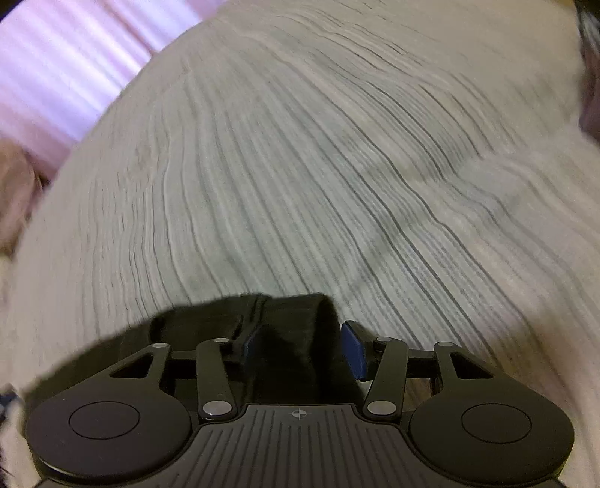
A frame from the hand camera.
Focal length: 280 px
- lens-to-black garment located at column 285, row 330 distance (cm): 13.7
- line length the bed cover located at column 338, row 169 to the black garment located at column 285, row 330 (cm): 10.8
- range the spot at pixel column 410, row 104 to the spot at pixel column 425, row 54 (cm): 7.5
- point-to-point distance the spot at pixel column 69, row 328–the spot at pixel column 313, row 179 (cm): 39.6
- the bed cover located at column 338, row 169 distance from viewpoint (cm): 17.8
- true distance the spot at pixel column 215, row 165 to the spot at pixel column 492, row 193 (cm): 22.3
